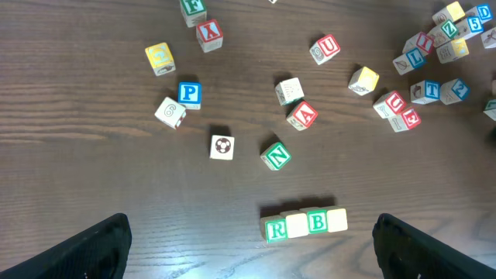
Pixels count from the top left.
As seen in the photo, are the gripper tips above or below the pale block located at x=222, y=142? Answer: Below.
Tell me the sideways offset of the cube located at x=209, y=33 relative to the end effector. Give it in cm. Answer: 5.7 centimetres left.
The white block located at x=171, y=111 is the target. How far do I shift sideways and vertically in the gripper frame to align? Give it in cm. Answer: 10.3 centimetres left / 4.1 centimetres down.
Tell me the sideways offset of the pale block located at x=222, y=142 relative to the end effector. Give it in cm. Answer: 3.6 centimetres left.
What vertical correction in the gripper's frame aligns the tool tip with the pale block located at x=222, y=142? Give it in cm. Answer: 8.1 centimetres down.
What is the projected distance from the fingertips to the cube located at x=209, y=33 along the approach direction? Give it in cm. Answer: 31.5 centimetres.
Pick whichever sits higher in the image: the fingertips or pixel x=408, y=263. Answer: The fingertips.
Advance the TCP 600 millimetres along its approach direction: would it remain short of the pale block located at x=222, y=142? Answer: No.
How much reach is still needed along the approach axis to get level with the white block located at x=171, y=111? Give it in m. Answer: 0.244 metres.
